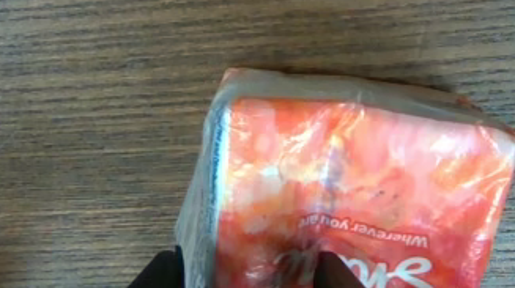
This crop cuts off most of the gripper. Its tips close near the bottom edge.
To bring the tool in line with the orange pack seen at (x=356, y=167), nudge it right.
